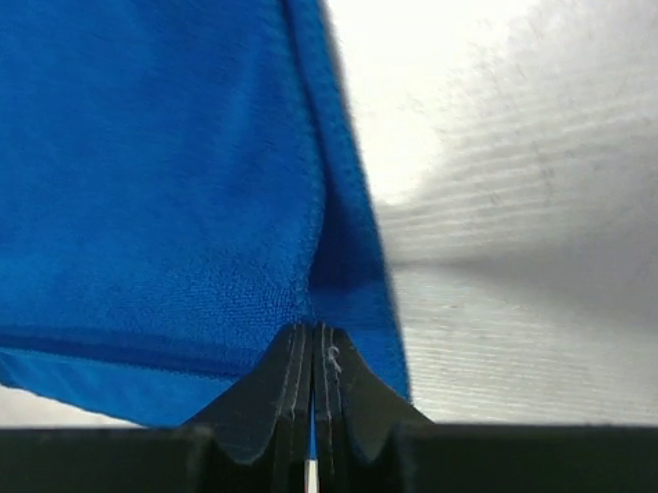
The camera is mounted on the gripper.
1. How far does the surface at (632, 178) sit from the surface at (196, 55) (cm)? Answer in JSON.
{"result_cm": 12.9}
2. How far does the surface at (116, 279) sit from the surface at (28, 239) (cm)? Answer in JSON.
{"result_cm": 5.9}
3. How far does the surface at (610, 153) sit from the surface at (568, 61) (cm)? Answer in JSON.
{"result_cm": 2.5}
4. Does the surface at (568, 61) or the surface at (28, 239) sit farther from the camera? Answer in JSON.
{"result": "surface at (28, 239)"}
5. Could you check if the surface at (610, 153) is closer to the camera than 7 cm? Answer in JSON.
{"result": false}
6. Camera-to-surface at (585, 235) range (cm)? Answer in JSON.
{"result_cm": 14.5}
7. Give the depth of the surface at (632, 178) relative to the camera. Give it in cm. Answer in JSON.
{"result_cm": 13.5}
